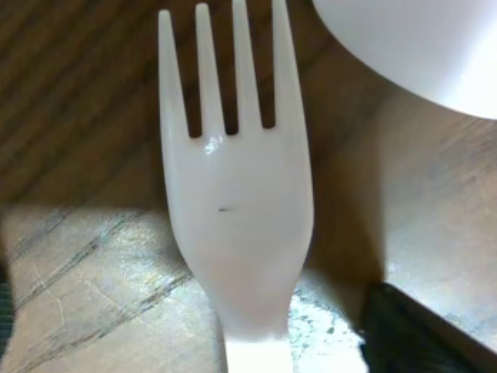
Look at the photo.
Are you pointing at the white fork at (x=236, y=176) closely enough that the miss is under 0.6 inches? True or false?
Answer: false
